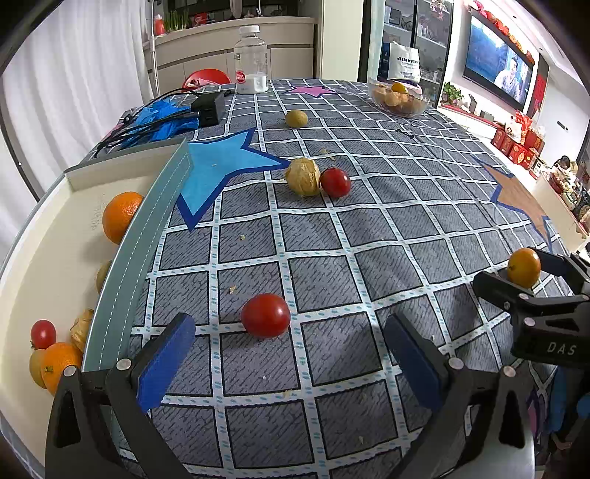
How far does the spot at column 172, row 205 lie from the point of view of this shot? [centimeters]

16.4cm

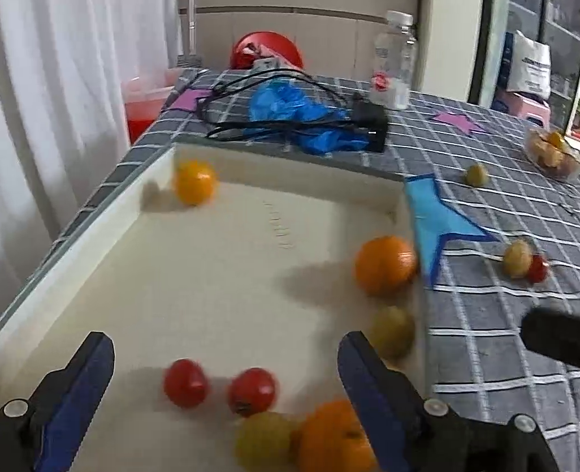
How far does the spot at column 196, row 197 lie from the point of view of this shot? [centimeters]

26.1cm

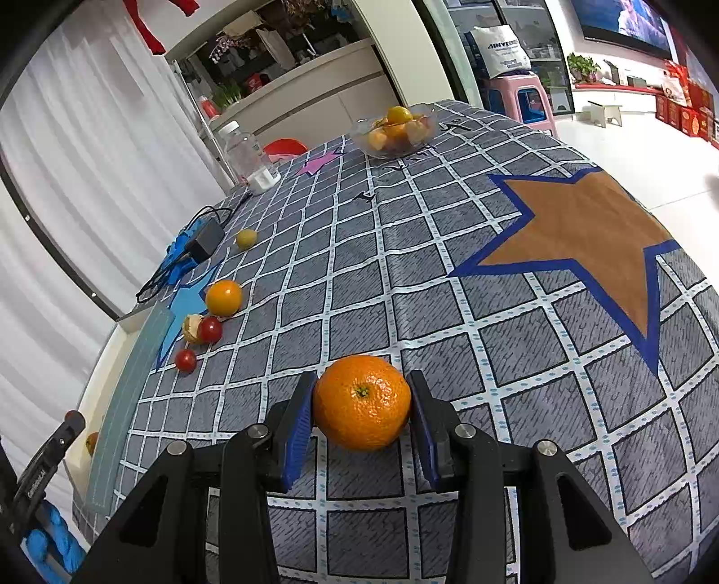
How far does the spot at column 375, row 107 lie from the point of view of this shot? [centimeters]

123.9cm

